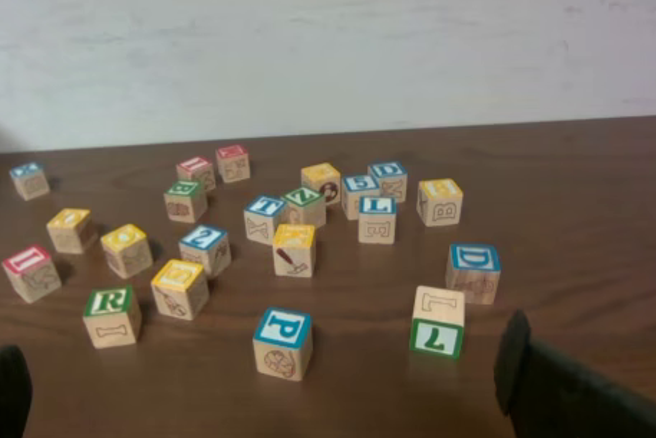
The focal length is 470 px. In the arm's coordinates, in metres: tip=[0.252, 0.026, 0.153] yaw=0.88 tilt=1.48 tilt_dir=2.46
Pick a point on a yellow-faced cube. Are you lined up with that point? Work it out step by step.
Yellow-faced cube: at (180, 282)
Going straight down, the gripper lands: below the picture
Offset right in the picture ~ -0.073 m
Offset up in the picture ~ 0.199 m
Picture right, in the arm's axes = (cos(yaw), sin(yaw)) = (cos(0.88), sin(0.88)) = (0.637, 0.771)
Picture up, in the arm's axes = (-sin(yaw), cos(yaw)) = (-0.771, 0.637)
Move = offset right * picture right + offset up * picture up = -0.073 * (0.637, 0.771) + 0.199 * (-0.771, 0.637) = (-0.200, 0.070) m
Target = tip + move = (0.252, 0.026) + (-0.200, 0.070) = (0.052, 0.096) m
Length of the move = sqrt((-0.200)**2 + 0.070**2) = 0.212 m
Lined up (within 0.02 m)? 0.212 >= 0.02, so no
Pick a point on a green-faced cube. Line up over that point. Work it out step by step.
Green-faced cube: at (112, 318)
Going straight down, the gripper lands: below the picture
Offset right in the picture ~ -0.116 m
Offset up in the picture ~ 0.172 m
Picture right, in the arm's axes = (cos(yaw), sin(yaw)) = (cos(0.88), sin(0.88)) = (0.637, 0.771)
Picture up, in the arm's axes = (-sin(yaw), cos(yaw)) = (-0.771, 0.637)
Move = offset right * picture right + offset up * picture up = -0.116 * (0.637, 0.771) + 0.172 * (-0.771, 0.637) = (-0.207, 0.020) m
Target = tip + move = (0.252, 0.026) + (-0.207, 0.020) = (0.045, 0.046) m
Length of the move = sqrt((-0.207)**2 + 0.020**2) = 0.208 m
Lined up already (within 0.02 m)? 0.208 >= 0.02, so no
